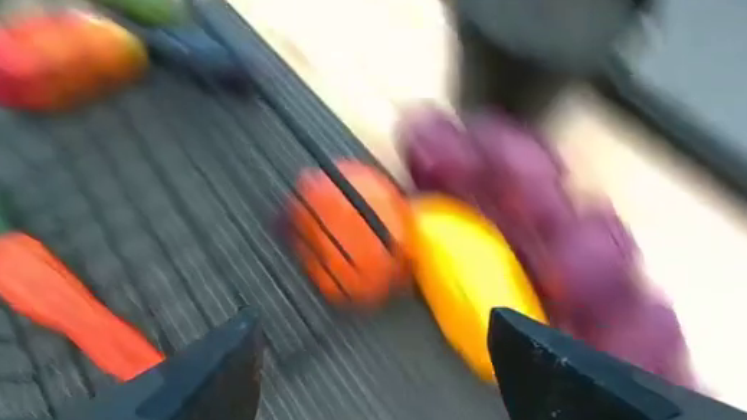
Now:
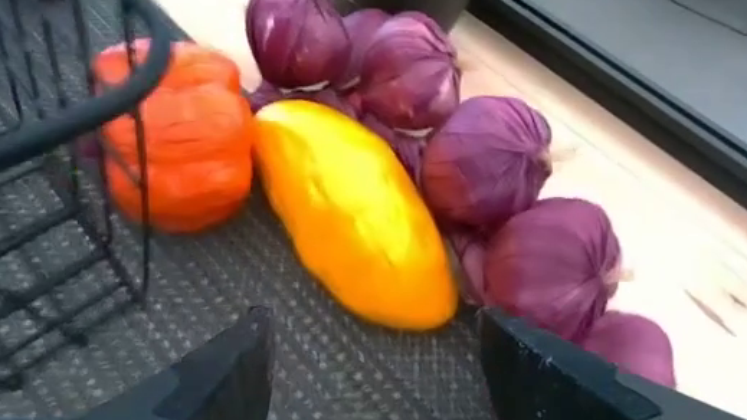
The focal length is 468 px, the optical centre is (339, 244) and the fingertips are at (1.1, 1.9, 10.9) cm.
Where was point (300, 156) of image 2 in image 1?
[441, 254]
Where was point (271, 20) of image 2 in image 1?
[429, 160]
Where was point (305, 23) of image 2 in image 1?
[452, 158]
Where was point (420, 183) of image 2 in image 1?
[538, 275]
